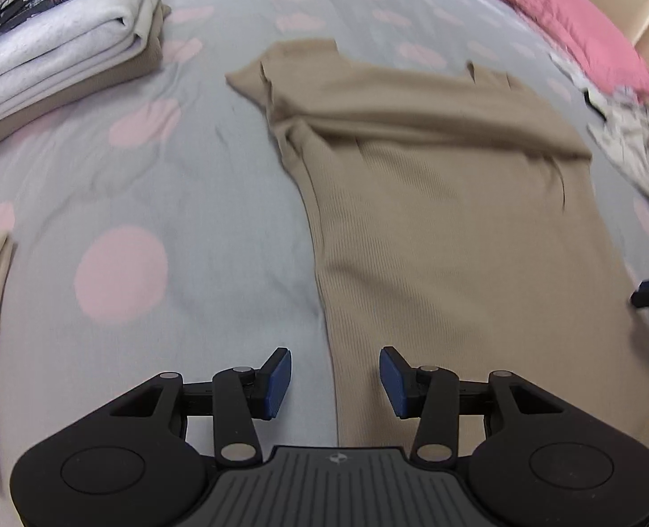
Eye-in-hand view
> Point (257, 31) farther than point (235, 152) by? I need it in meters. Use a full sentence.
Measured from the camera, point (257, 31) sits behind point (235, 152) by 0.110 metres.
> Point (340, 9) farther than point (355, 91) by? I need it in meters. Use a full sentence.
Measured from the camera, point (340, 9) sits behind point (355, 91) by 0.182 metres.
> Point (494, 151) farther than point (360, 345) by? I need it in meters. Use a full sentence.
Measured from the camera, point (494, 151) sits behind point (360, 345) by 0.101 metres.
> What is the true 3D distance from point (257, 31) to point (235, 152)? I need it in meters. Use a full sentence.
Point (257, 31) and point (235, 152) sit about 0.246 metres from each other.
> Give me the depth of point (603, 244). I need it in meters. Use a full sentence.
The picture puts point (603, 244) at a depth of 0.260 metres.
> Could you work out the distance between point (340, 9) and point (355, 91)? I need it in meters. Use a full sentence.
The straight-line distance between point (340, 9) and point (355, 91) is 0.333 metres.
